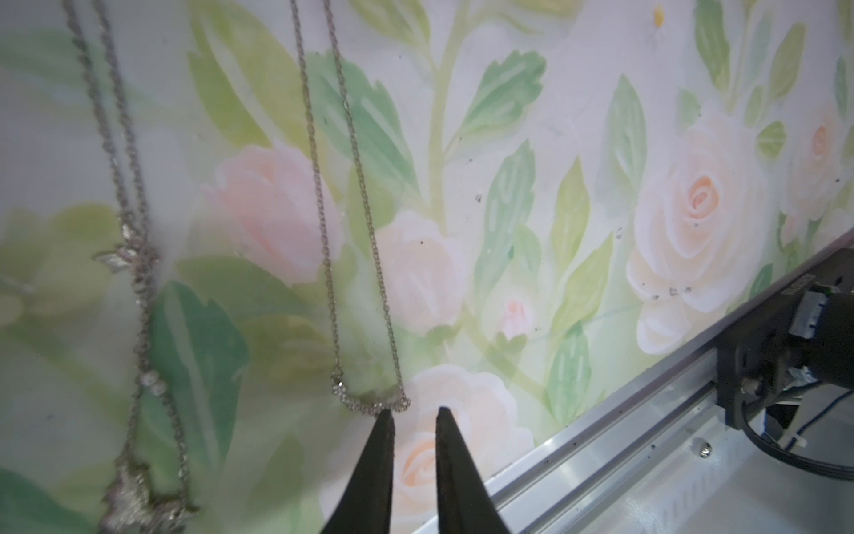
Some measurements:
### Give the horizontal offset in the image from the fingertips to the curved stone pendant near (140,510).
0.08 m to the left

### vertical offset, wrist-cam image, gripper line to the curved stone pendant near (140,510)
0.01 m down

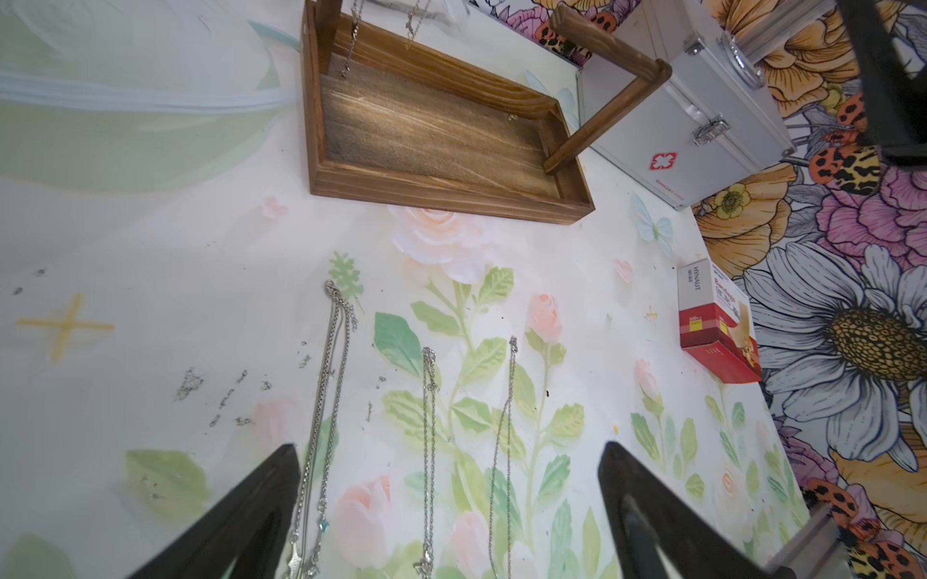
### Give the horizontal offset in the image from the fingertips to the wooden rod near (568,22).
0.08 m to the right

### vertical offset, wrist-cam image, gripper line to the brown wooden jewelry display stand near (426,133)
0.06 m up

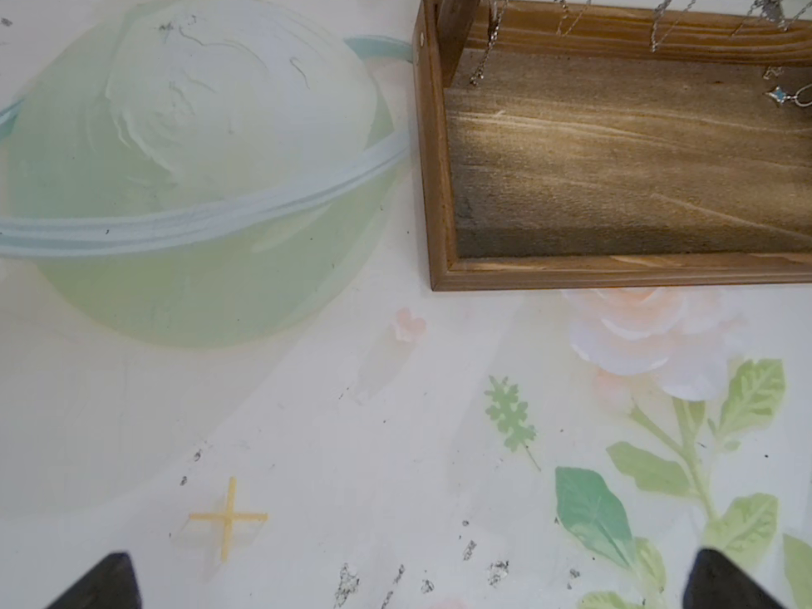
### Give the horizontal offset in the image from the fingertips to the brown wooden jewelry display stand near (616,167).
0.12 m to the right

